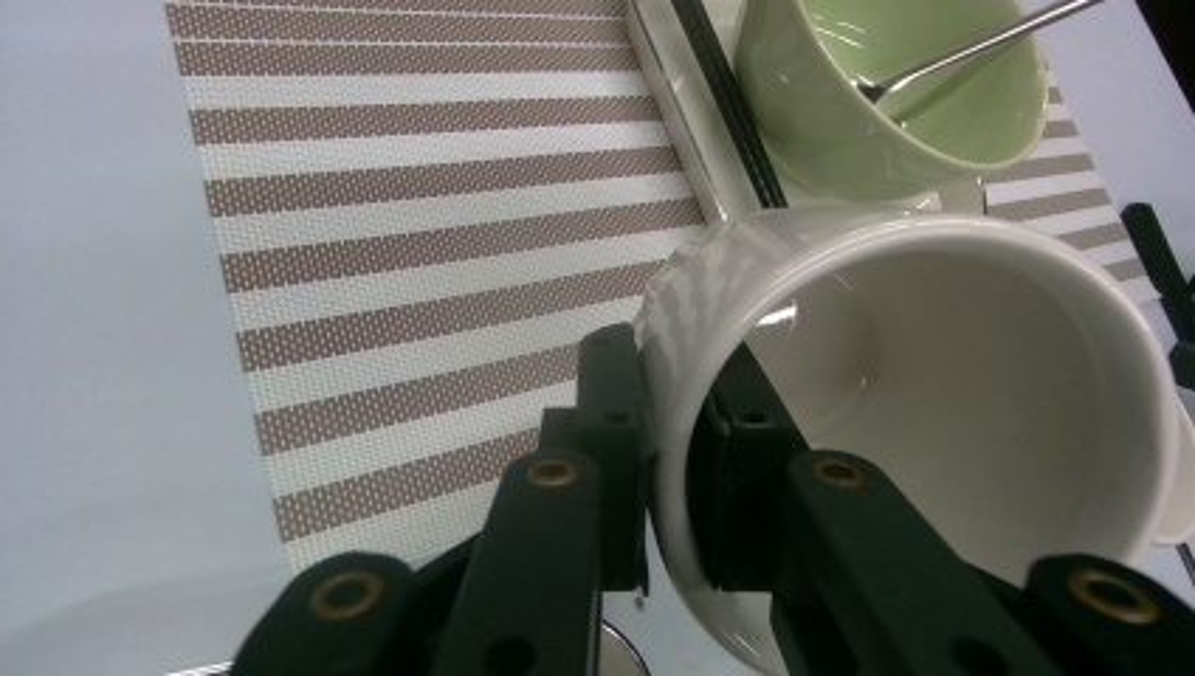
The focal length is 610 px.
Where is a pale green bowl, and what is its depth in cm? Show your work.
Location: (951, 128)
Endpoints: (748, 99), (1047, 99)
Apparent size = 1047 - 748 = 299 px
Actual size ≈ 11.3 cm
Distance from the camera = focal length * actual size / apparent size = 610 * 11.3 / 299 = 23.1 cm
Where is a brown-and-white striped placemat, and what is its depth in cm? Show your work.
Location: (455, 207)
Endpoints: (230, 293), (691, 194)
Apparent size = sqrt((691 - 230)^2 + (293 - 194)^2) = 472 px
Actual size ≈ 15.7 cm
Distance from the camera = focal length * actual size / apparent size = 610 * 15.7 / 472 = 20.3 cm
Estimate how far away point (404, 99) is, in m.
0.200
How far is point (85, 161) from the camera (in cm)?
16.0
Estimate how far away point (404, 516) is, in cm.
16.7
